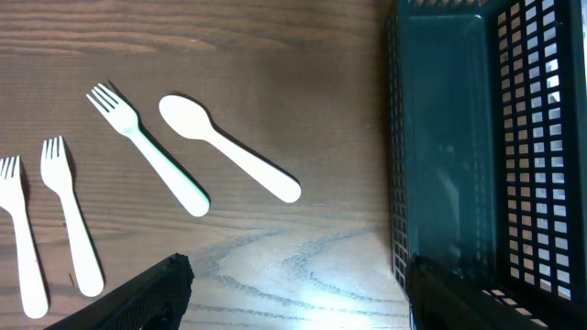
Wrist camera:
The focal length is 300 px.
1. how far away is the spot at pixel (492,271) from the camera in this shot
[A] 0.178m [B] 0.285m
[B]
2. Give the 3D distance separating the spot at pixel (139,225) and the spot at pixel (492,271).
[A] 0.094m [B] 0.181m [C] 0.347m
[C]
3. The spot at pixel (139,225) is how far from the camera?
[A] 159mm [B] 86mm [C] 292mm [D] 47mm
[C]
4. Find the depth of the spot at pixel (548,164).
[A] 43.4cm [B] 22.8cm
[B]
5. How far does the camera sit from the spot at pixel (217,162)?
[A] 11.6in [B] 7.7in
[A]
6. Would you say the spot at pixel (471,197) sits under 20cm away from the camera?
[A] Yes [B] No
[B]
